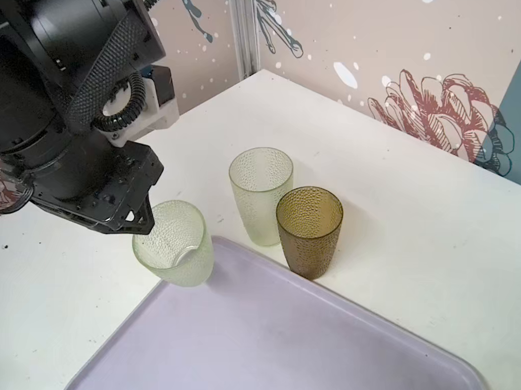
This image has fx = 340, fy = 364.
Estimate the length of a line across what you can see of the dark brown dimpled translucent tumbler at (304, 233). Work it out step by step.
Actual size ≈ 10.1 cm
Edge pixels: (296, 273), (315, 187)
Apparent size = √((315 - 296)² + (273 - 187)²) = 88 px
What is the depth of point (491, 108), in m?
0.52
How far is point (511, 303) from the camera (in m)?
0.41
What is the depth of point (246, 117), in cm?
69.2
